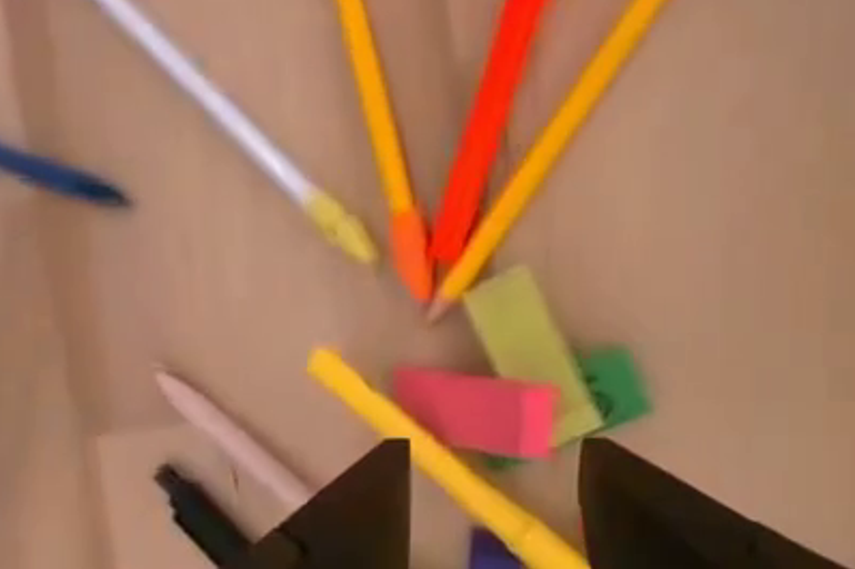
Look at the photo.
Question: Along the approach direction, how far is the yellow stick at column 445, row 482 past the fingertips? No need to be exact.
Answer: 7 centimetres

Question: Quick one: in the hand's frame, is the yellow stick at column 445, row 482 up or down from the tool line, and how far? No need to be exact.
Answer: 5 centimetres down

